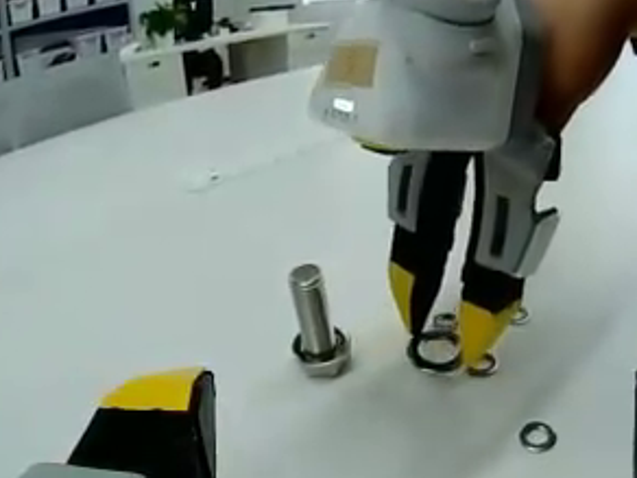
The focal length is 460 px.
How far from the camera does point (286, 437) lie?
23.2 cm

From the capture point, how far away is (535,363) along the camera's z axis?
0.809 feet

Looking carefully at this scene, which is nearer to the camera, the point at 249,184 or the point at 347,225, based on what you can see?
the point at 347,225

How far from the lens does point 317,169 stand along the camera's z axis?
0.564 meters

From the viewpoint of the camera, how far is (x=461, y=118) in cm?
14.0

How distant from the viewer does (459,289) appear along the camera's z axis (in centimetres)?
32.3

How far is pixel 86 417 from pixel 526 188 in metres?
0.278

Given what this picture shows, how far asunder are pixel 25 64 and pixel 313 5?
2857 mm

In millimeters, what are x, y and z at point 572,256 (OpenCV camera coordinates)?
(201, 18, 332)

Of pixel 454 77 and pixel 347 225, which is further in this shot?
pixel 347 225

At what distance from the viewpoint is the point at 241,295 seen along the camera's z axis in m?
0.350

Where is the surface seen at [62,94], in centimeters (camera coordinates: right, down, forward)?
(-63.4, -31.2, 95.8)

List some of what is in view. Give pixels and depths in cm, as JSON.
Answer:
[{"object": "loose small washer", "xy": [535, 437], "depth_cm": 20.3}]

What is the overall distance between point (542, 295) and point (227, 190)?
36.8 centimetres

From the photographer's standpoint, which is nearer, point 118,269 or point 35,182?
point 118,269

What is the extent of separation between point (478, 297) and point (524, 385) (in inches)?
2.89

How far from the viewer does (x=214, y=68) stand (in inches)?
127.57

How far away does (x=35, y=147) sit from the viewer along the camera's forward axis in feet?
2.860
